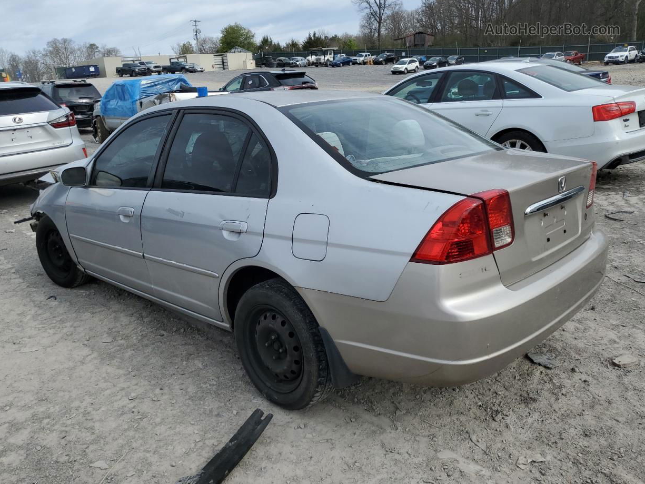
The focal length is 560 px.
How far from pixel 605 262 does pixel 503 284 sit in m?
1.04

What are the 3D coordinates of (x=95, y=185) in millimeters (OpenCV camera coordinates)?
(-1654, -415, 4069)

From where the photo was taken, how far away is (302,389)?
9.08ft

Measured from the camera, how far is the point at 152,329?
13.1ft

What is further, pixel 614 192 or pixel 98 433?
pixel 614 192

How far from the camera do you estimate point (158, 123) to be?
3.66 m

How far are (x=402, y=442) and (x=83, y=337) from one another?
2.43 metres

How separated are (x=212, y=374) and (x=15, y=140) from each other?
5.91m

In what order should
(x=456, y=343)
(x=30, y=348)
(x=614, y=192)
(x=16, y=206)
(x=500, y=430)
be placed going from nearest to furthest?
(x=456, y=343), (x=500, y=430), (x=30, y=348), (x=614, y=192), (x=16, y=206)

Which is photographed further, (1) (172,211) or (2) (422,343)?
(1) (172,211)

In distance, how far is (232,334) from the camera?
12.8 ft

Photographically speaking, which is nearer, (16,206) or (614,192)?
(614,192)

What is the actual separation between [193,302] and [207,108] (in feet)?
3.79

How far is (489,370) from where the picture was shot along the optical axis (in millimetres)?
2373

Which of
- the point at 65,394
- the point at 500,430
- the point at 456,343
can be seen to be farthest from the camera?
the point at 65,394

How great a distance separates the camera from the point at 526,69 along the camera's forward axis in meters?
7.06

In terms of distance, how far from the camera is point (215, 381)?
3.28 metres

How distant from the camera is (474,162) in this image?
2822mm

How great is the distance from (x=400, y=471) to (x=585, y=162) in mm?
1805

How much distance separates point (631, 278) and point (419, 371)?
2711mm

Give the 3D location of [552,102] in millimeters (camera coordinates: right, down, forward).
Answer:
(2663, -1616, 6497)

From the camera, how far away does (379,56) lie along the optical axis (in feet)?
217

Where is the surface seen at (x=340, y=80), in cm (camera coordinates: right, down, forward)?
(145, -1275, 4414)
